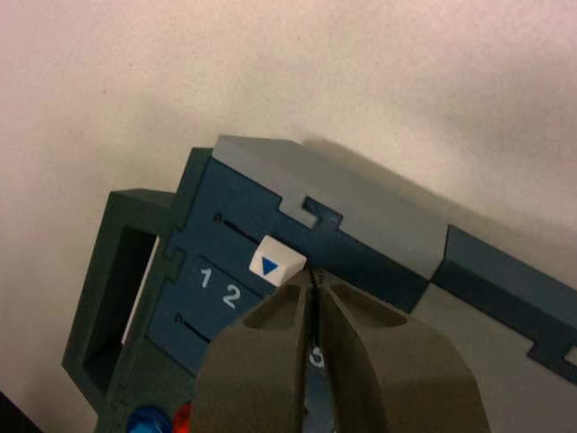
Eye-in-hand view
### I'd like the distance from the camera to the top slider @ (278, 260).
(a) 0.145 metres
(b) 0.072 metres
a

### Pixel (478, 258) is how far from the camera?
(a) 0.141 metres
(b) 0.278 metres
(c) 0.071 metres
a

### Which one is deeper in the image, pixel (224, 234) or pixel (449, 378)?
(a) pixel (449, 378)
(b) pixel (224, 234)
b

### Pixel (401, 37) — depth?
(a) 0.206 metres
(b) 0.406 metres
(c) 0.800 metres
a

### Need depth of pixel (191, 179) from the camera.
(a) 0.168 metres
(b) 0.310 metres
a

